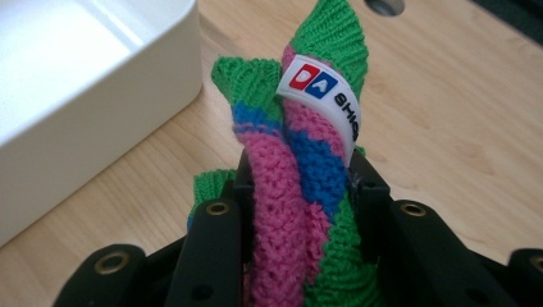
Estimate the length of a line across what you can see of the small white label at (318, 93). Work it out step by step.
Physical size ~ 3.0 cm
Endpoints: (291, 65), (357, 135)
Size in the image = sqrt((357 - 291)**2 + (135 - 65)**2) = 96 px
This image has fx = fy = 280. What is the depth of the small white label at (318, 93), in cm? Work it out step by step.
Distance = focal length * physical size / size in the image = 280 * 3.0 / 96 = 8.8 cm
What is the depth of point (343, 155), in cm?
8.3
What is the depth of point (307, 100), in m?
0.084
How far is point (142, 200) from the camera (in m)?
0.200
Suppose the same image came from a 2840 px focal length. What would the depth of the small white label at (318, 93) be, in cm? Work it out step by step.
Distance = focal length * physical size / size in the image = 2840 * 3.0 / 96 = 88.8 cm
